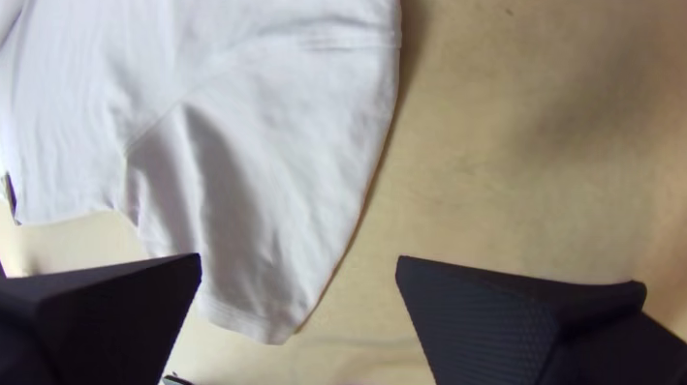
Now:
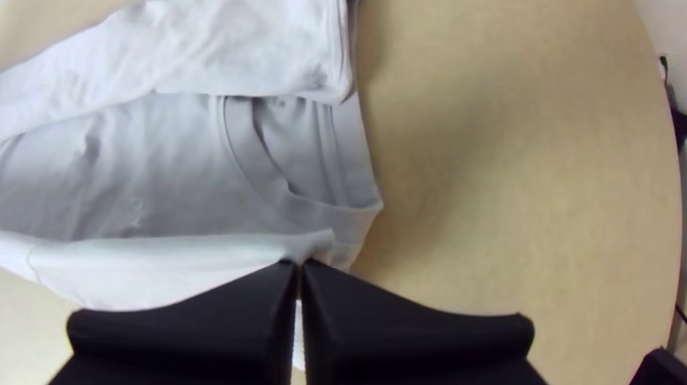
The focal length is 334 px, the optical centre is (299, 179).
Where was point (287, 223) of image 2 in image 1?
out of view
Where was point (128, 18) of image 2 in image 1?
out of view
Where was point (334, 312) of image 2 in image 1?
on the gripper
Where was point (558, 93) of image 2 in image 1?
out of view
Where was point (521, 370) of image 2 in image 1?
on the gripper
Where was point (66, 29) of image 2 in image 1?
out of view
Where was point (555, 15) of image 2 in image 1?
out of view
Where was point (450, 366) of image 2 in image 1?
on the gripper
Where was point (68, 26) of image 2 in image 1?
out of view
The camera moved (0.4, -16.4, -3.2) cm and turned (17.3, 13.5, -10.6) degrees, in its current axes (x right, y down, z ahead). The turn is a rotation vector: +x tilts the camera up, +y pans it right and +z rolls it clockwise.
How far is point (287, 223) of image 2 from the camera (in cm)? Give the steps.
In image 1: out of view, so can't triangulate
Depth ≈ 19.3 cm
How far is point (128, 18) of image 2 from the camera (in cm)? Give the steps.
In image 1: out of view, so can't triangulate
Depth ≈ 21.4 cm
